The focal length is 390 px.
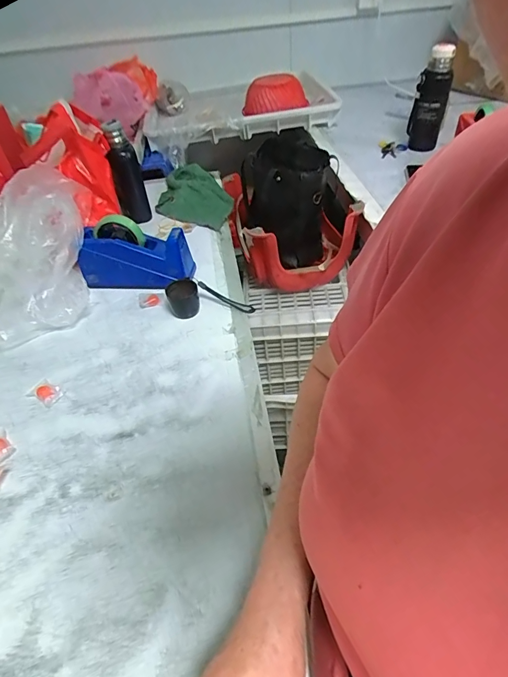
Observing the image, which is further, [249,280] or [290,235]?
[249,280]

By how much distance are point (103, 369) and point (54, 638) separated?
13.27 inches

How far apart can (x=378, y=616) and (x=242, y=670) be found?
11.3cm

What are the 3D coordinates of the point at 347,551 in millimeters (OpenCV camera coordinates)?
(54, 123, 226)

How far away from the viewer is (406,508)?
0.20m

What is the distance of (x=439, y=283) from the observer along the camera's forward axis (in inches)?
7.75

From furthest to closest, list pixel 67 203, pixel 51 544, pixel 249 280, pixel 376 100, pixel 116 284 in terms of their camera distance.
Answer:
pixel 376 100 → pixel 249 280 → pixel 116 284 → pixel 67 203 → pixel 51 544

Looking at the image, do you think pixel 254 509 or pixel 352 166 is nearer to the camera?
pixel 254 509

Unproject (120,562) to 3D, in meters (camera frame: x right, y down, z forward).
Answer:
(-0.141, 0.236, 0.414)

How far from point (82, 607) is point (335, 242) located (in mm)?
898

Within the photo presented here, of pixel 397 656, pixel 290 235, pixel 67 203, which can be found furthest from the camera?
pixel 290 235

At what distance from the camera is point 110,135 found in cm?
81.9

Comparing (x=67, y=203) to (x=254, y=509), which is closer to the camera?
(x=254, y=509)

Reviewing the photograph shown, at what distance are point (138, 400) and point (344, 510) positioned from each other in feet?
1.30

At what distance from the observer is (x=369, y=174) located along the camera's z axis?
99.4cm

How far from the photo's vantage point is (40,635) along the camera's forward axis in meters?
0.37

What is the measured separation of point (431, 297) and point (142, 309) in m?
0.58

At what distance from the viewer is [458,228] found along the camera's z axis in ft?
0.63

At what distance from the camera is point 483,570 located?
0.17m

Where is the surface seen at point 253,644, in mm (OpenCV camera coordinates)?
(0, 208, 267)

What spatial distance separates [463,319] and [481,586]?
0.389 feet

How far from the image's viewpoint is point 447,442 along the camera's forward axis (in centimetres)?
19.2

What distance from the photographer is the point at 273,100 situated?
1227mm
